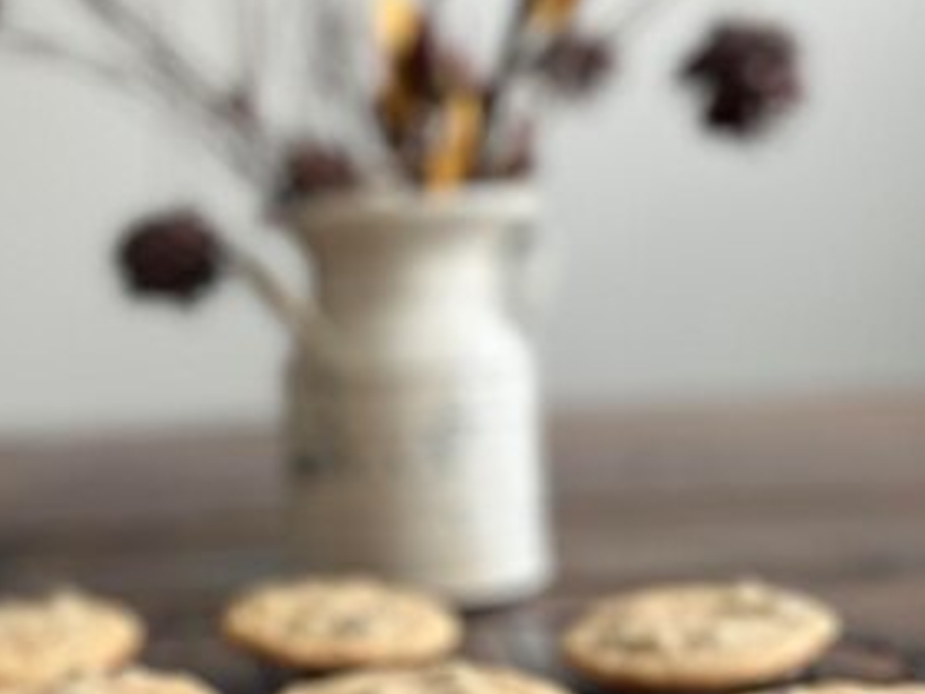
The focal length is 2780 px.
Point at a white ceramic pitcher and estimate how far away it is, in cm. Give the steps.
Pixel: (417, 394)
Endpoints: (404, 196), (431, 586)
Span in pixels = √((431 − 404)² + (586 − 196)²) = 391 px
Real span ≈ 20.5 cm
Depth = focal length × real span / span in pixels = 2780 × 20.5 / 391 = 145.8 cm
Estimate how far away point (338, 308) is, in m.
1.461
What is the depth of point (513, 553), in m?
1.474
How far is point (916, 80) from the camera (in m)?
3.125
